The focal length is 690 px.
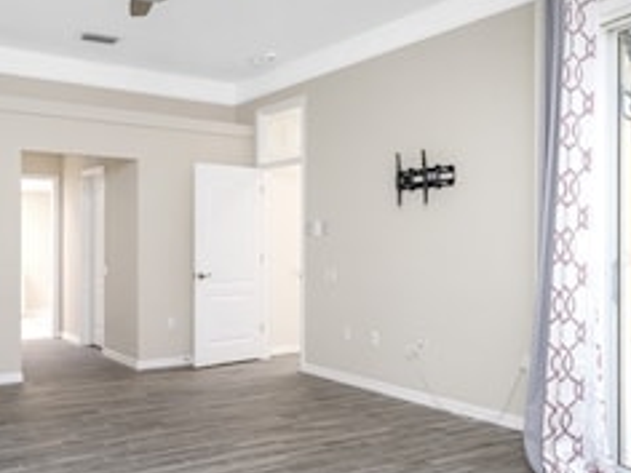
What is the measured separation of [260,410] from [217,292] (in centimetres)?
226

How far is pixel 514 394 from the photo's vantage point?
4577mm

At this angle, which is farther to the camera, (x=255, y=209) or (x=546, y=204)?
(x=255, y=209)

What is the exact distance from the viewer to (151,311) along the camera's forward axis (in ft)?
23.6

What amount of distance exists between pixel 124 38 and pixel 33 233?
233 inches

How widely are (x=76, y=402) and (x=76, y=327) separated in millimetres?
3780

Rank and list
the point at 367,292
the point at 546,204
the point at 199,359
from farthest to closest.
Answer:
the point at 199,359 → the point at 367,292 → the point at 546,204

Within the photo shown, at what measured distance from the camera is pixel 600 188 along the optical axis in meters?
3.74

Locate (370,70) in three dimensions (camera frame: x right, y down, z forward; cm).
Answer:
(48, -142, 593)

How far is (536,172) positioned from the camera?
4260 mm

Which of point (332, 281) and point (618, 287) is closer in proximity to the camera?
point (618, 287)

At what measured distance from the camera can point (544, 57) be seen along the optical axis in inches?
155

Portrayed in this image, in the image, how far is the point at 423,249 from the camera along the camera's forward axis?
5.37 meters

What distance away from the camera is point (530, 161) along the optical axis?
4.49 m

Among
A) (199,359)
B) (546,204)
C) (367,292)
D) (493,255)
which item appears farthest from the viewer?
(199,359)

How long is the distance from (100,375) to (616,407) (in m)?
4.78

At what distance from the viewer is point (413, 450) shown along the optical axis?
420 centimetres

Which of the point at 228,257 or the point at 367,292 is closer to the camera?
the point at 367,292

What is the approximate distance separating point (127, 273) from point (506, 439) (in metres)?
4.51

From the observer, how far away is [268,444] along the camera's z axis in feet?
14.3

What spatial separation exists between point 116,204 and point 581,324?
5.44m

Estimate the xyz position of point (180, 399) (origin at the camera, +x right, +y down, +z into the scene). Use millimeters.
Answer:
(-1092, 1339, 5671)

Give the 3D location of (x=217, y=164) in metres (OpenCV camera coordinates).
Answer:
(-1.03, -0.77, 7.47)
